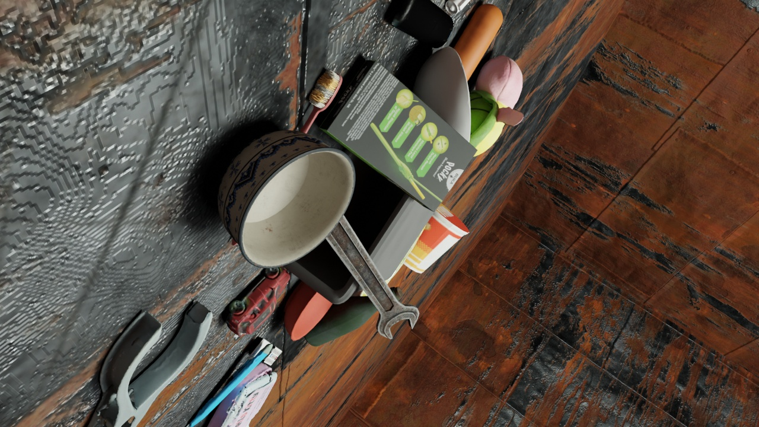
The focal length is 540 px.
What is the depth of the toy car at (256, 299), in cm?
62.1
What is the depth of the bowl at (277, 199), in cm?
44.9
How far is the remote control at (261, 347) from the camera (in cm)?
79.8
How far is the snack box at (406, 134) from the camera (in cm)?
54.8
